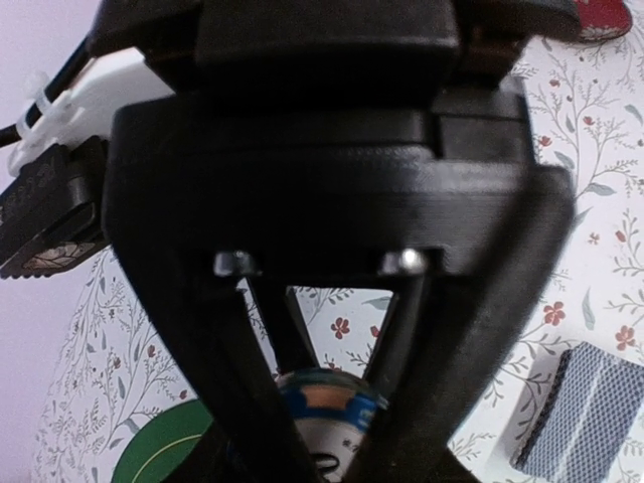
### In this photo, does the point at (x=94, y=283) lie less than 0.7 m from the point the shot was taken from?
Yep.

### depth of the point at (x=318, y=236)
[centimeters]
3.6

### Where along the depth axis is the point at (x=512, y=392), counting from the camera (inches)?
7.8

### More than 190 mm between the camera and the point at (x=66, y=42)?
Yep.

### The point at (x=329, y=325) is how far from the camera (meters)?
0.277

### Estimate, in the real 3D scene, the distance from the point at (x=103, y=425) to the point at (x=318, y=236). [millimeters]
483

